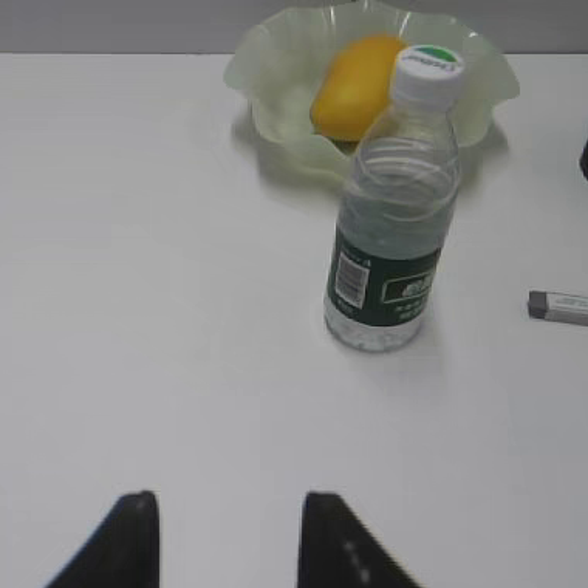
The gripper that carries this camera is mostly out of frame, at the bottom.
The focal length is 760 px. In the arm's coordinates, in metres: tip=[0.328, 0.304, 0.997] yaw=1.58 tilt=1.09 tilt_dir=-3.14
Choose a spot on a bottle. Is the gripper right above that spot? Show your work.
Bottle: pixel (398, 200)
Spot straight below the gripper: below the picture
Offset right in the picture ≈ 0.090 m
Offset up in the picture ≈ 0.249 m
Picture right, in the arm's axes = (cos(yaw), sin(yaw)) = (cos(1.58), sin(1.58)) = (-0.009, 1.000)
Picture up, in the arm's axes = (-sin(yaw), cos(yaw)) = (-1.000, -0.009)
Move = offset right × picture right + offset up × picture up = 0.090 × (-0.009, 1.000) + 0.249 × (-1.000, -0.009) = (-0.250, 0.088) m
Goal = tip + move = (0.328, 0.304) + (-0.250, 0.088) = (0.078, 0.392) m
Distance to move = √((-0.250)² + 0.088²) = 0.265 m
Lined up (within 0.02 m)? 0.265 ≥ 0.02, so no
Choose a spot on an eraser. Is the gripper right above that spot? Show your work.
Eraser: pixel (545, 305)
Spot straight below the gripper: below the picture
Offset right in the picture ≈ 0.203 m
Offset up in the picture ≈ 0.273 m
Picture right, in the arm's axes = (cos(yaw), sin(yaw)) = (cos(1.58), sin(1.58)) = (-0.009, 1.000)
Picture up, in the arm's axes = (-sin(yaw), cos(yaw)) = (-1.000, -0.009)
Move = offset right × picture right + offset up × picture up = 0.203 × (-0.009, 1.000) + 0.273 × (-1.000, -0.009) = (-0.275, 0.201) m
Goal = tip + move = (0.328, 0.304) + (-0.275, 0.201) = (0.053, 0.505) m
Distance to move = √((-0.275)² + 0.201²) = 0.341 m
Lined up (within 0.02 m)? 0.341 ≥ 0.02, so no
